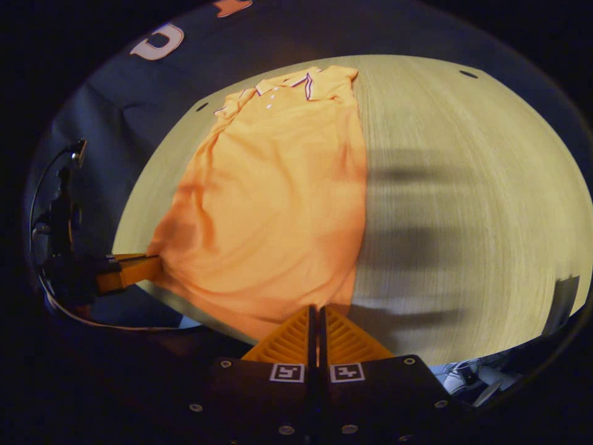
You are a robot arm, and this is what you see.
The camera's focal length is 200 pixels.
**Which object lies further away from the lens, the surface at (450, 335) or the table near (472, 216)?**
The table near (472, 216)

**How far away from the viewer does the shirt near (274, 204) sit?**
About 194 millimeters

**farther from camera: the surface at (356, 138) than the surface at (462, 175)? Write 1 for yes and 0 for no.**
1

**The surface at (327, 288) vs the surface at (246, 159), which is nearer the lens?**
The surface at (327, 288)

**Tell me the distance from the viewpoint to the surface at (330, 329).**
About 102 millimeters

